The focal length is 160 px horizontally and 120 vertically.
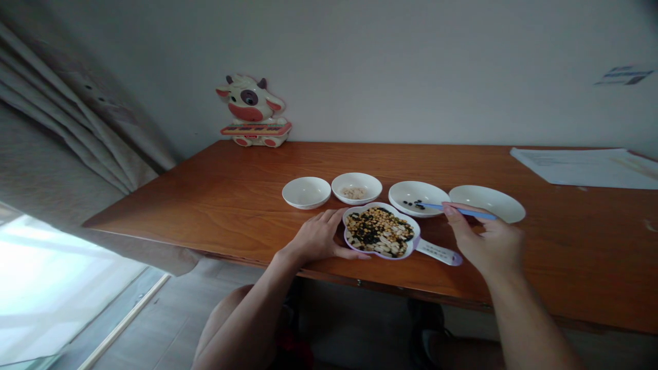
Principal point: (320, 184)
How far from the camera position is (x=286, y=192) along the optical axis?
0.413 meters

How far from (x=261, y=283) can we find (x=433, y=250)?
0.289 meters

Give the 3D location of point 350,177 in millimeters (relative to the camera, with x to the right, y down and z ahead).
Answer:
(79, -24, 414)

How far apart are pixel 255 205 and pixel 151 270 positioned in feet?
3.493

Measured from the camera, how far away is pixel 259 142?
690mm

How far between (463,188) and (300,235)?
37.6 centimetres

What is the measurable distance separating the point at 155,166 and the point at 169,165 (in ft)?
0.149

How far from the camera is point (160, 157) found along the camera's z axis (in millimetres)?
628

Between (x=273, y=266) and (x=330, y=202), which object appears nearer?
(x=273, y=266)

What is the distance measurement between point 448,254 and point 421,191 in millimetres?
172

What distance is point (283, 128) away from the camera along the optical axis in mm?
610

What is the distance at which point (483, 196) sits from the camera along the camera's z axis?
1.117ft

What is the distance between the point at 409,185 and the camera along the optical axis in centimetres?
37.1

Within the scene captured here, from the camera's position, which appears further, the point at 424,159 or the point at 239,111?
the point at 239,111

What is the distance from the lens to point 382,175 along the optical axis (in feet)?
1.601

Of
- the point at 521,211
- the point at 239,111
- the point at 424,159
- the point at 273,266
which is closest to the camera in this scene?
the point at 273,266

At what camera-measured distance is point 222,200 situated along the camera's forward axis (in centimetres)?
46.0

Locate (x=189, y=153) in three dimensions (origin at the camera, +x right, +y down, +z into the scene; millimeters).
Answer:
(-629, -197, 761)

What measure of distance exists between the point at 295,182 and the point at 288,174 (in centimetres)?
13.6

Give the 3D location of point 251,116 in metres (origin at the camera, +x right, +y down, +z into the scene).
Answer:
(-0.266, -0.345, 0.613)

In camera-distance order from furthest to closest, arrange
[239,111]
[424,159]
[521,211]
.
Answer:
[239,111] → [424,159] → [521,211]

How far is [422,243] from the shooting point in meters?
0.273

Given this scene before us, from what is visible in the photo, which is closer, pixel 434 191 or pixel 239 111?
pixel 434 191
